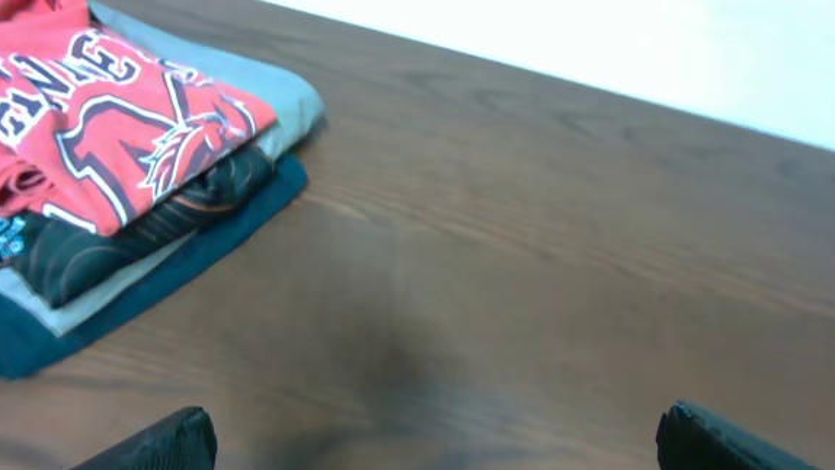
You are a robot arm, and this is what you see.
- the cloth seen at (x=104, y=122) L-R distance from jaws (inches; use signs: + is left): +8
- remaining TCP advance to the cloth seen at (x=104, y=122) (inches): 9
- Tool tip up/down in camera frame to the cloth seen at (x=104, y=122): up
